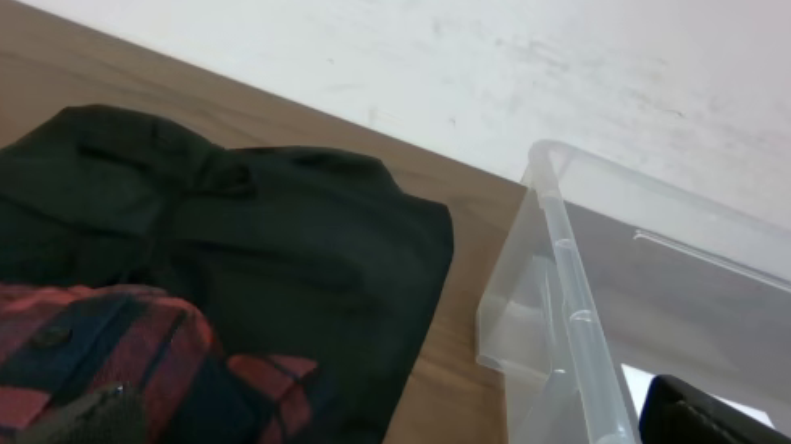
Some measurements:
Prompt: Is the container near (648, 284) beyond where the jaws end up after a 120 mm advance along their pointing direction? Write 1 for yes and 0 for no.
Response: 1

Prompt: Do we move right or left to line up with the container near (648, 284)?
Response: Right

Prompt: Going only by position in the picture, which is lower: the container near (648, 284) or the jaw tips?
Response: The jaw tips

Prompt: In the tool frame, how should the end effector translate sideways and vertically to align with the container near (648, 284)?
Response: 205 mm to the right, then 148 mm down

